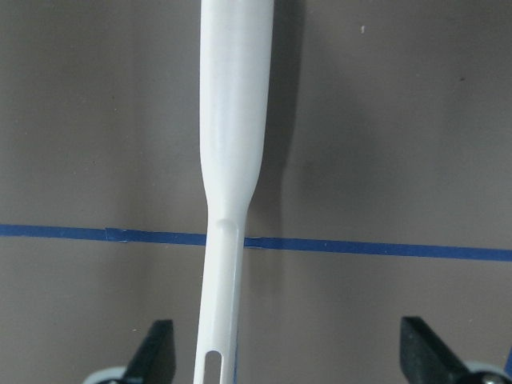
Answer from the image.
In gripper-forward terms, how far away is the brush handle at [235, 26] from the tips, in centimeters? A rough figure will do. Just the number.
5
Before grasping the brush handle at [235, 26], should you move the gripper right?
No
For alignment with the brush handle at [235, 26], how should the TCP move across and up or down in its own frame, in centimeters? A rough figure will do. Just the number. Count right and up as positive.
[-2, 14]
